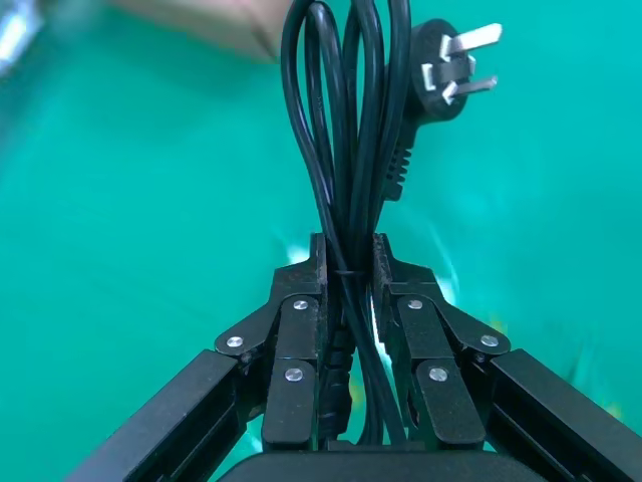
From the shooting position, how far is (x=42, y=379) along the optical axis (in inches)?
12.64

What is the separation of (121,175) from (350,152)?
0.260 m

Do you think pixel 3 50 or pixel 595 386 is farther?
pixel 3 50

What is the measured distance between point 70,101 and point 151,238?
15.3cm

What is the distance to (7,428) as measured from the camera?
1.044 ft

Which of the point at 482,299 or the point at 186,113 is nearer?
the point at 482,299

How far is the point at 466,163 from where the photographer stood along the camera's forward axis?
0.286 m

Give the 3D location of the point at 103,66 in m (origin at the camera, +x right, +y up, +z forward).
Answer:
(-0.186, 0.149, 0.375)

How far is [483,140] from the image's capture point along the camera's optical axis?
0.943 feet

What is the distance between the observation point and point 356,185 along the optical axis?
0.147 meters

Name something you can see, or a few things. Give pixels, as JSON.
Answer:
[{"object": "coiled black power cord", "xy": [343, 121]}]

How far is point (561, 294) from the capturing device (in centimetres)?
26.1

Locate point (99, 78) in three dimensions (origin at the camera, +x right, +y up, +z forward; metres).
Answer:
(-0.189, 0.138, 0.373)

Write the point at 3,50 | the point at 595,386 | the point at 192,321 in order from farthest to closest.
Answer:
the point at 3,50 > the point at 192,321 > the point at 595,386

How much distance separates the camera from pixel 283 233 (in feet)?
1.008

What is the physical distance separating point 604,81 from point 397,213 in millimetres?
158

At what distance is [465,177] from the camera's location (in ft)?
0.933

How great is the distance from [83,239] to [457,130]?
29.0 centimetres
